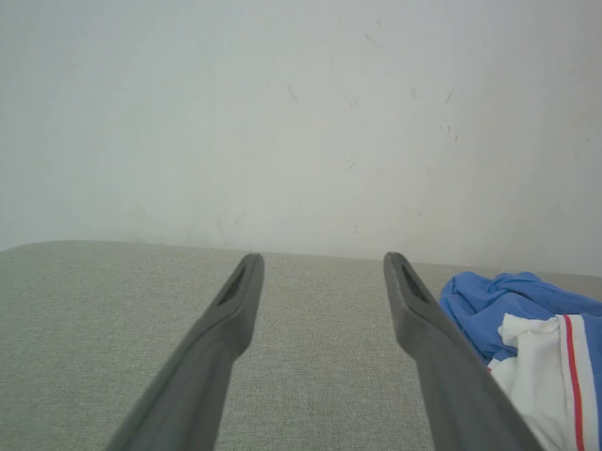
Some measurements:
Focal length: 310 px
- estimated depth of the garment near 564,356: 0.218 metres
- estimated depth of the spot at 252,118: 0.522 metres
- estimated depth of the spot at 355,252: 0.640 metres
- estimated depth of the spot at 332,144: 0.540 metres
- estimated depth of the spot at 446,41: 0.463 metres
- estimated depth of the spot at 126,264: 0.421 metres
